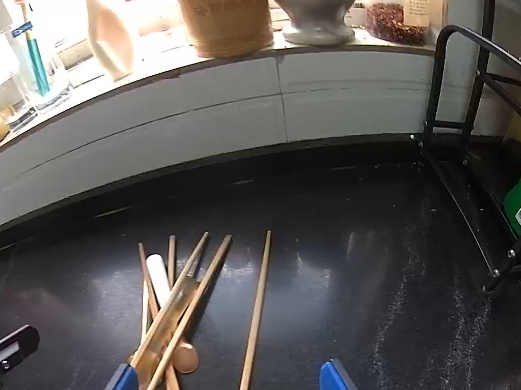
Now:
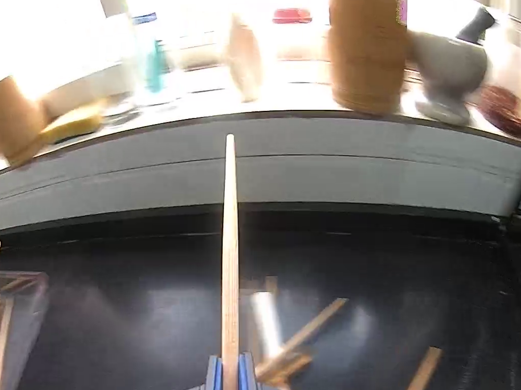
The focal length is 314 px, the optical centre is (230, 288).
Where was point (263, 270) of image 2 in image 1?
[166, 232]
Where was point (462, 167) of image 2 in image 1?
[356, 88]
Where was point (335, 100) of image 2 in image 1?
[199, 54]
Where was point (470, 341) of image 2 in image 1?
[398, 265]
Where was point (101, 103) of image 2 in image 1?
[4, 115]
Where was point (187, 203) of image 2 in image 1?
[92, 186]
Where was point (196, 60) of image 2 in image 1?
[78, 54]
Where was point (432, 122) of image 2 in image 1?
[303, 48]
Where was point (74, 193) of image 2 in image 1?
out of view
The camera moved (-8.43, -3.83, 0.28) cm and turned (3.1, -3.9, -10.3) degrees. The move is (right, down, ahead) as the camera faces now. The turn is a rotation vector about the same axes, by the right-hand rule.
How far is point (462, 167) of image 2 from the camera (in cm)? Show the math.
Match in image 1: (356, 88)
Lens distortion: too large to triangulate
Estimated depth: about 29.3 cm
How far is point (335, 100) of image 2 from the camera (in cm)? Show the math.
Match in image 1: (199, 54)
Lens distortion: too large to triangulate
Estimated depth: about 29.2 cm
